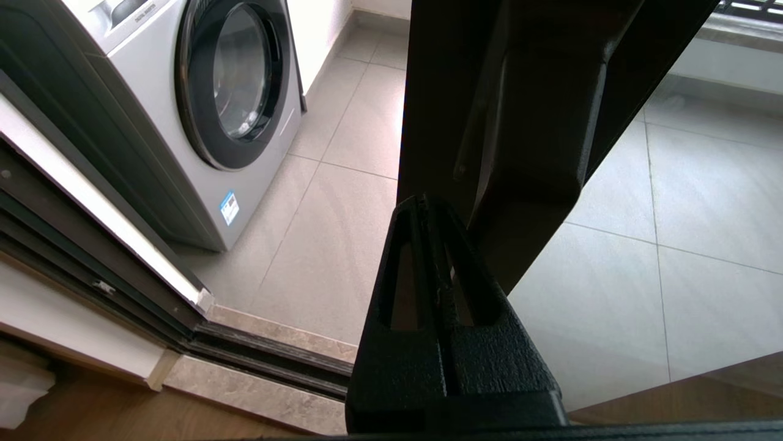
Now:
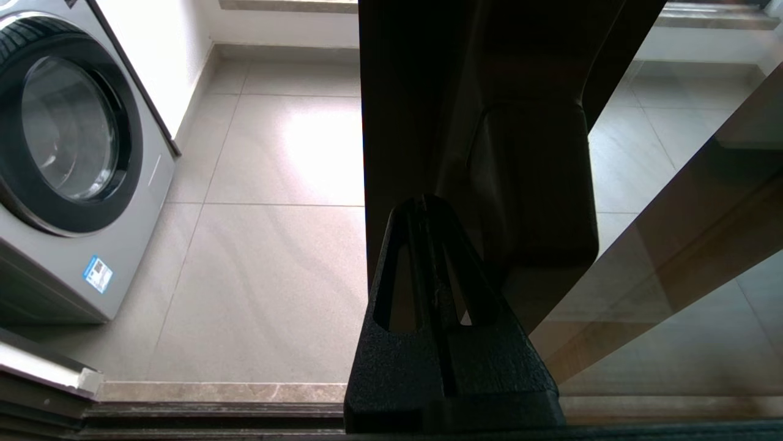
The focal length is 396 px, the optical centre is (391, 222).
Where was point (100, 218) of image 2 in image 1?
[242, 158]
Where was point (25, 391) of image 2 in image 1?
[164, 297]
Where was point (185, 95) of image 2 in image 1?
[322, 56]
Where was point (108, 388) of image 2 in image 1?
[217, 311]
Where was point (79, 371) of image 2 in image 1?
[200, 290]
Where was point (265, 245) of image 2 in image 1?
[373, 214]
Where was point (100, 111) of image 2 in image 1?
[261, 58]
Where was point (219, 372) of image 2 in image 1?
[313, 322]
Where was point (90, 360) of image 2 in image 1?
[206, 282]
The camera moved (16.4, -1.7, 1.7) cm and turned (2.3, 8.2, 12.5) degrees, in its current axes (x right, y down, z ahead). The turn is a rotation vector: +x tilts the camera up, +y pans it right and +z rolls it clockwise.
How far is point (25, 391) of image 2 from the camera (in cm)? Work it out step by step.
In image 1: (164, 297)
Lens distortion: small
Corrected for the turn = (164, 297) rotated by (-2.3, -8.2, -12.5) degrees = (105, 381)
Shift in x = 105 - 25 = 80 px
Pixels from centre = 105 - 391 = -286 px
Depth = (focal length * move right - pixels from centre * move ahead) / shift = (396 * 16.4 - (-286) * 1.7) / 80 = (6494.4 - (-486.2)) / 80 = 6980.6 / 80 = 87.3 cm
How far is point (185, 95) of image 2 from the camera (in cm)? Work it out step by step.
In image 1: (322, 56)
Lens distortion: small
Corrected for the turn = (322, 56) rotated by (-2.3, -8.2, -12.5) degrees = (230, 93)
Shift in x = 230 - 185 = 45 px
Pixels from centre = 230 - 391 = -161 px
Depth = (focal length * move right - pixels from centre * move ahead) / shift = (396 * 16.4 - (-161) * 1.7) / 45 = (6494.4 - (-273.7)) / 45 = 6768.1 / 45 = 150.4 cm
